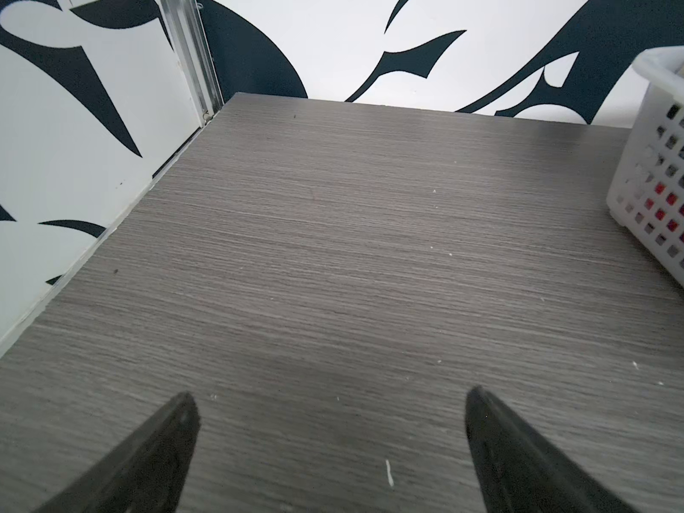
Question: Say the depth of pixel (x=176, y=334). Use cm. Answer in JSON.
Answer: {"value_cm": 18.6}

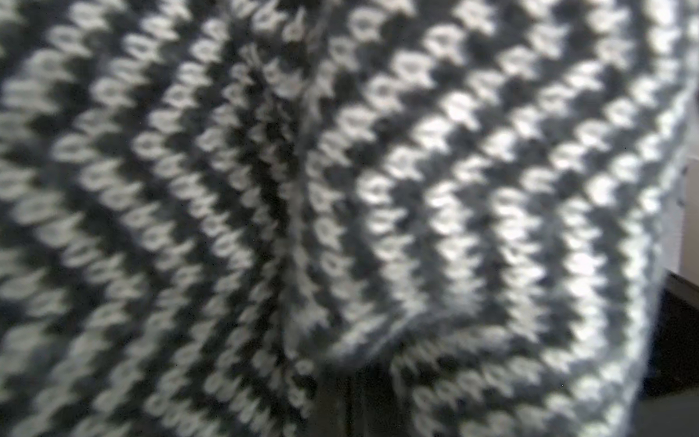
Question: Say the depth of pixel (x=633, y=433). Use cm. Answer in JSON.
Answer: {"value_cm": 8.3}

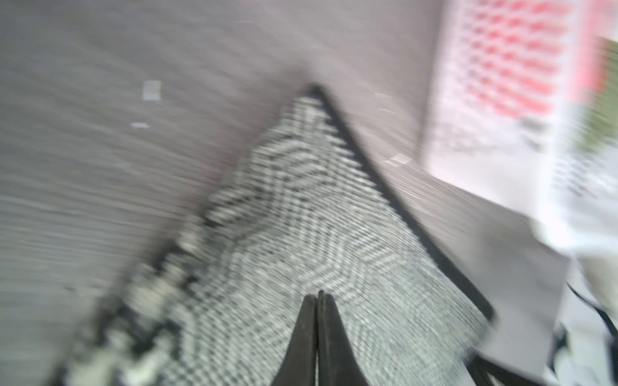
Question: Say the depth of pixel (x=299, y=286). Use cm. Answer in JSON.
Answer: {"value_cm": 17.0}

